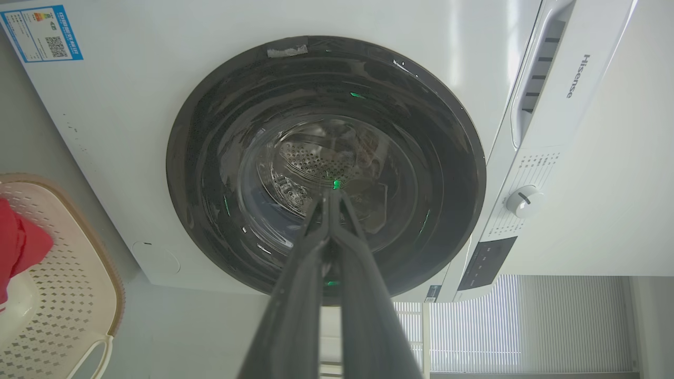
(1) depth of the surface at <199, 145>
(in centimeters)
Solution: 36.9 cm
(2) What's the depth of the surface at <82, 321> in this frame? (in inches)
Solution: 15.3 in
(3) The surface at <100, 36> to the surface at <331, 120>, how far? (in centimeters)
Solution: 33.2 cm
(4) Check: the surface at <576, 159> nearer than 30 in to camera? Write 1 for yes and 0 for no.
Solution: 1
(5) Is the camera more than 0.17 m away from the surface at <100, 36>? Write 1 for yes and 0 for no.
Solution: 1
